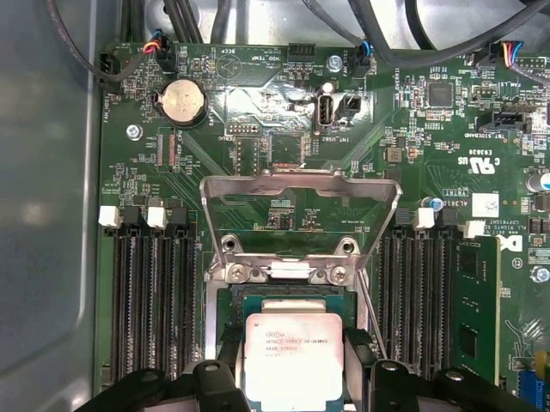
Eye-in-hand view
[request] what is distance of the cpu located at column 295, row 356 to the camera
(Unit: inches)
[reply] 5.6
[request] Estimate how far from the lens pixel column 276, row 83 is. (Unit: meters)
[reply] 0.164
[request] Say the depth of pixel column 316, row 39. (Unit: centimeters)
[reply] 17.6
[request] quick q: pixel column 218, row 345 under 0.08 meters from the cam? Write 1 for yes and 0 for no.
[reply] 0
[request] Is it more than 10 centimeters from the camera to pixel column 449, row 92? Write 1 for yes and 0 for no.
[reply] 1
